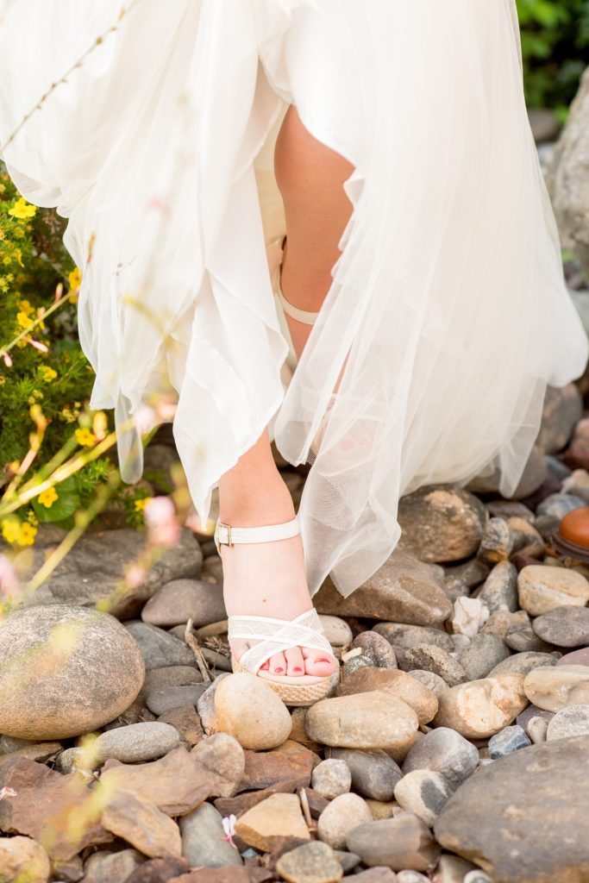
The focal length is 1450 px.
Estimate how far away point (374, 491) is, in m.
1.46
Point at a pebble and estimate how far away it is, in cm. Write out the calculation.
Position in the image: (363, 723)
Endpoints: (289, 719), (418, 724)
Apparent size = sqrt((418 - 289)^2 + (724 - 719)^2) = 129 px
True size ≈ 11.9 cm
Distance from the camera = focal length * true size / apparent size = 1450 * 11.9 / 129 = 133.8 cm
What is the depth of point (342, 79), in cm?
132.9
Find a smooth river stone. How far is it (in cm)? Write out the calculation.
Position in the image: (393, 593)
Endpoints: (314, 598), (442, 591)
Apparent size = sqrt((442 - 314)^2 + (598 - 591)^2) = 128 px
True size ≈ 13.9 cm
Distance from the camera = focal length * true size / apparent size = 1450 * 13.9 / 128 = 157.5 cm
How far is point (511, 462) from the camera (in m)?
1.76
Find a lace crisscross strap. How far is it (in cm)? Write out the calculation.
Position in the image: (277, 636)
Endpoints: (229, 640), (322, 631)
Apparent size = sqrt((322 - 229)^2 + (640 - 631)^2) = 93 px
True size ≈ 9.2 cm
Distance from the camera = focal length * true size / apparent size = 1450 * 9.2 / 93 = 143.4 cm
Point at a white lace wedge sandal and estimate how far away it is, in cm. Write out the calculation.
Position in the image: (277, 629)
Endpoints: (245, 528), (301, 704)
Apparent size = sqrt((301 - 245)^2 + (704 - 528)^2) = 185 px
True size ≈ 18.2 cm
Distance from the camera = focal length * true size / apparent size = 1450 * 18.2 / 185 = 142.6 cm
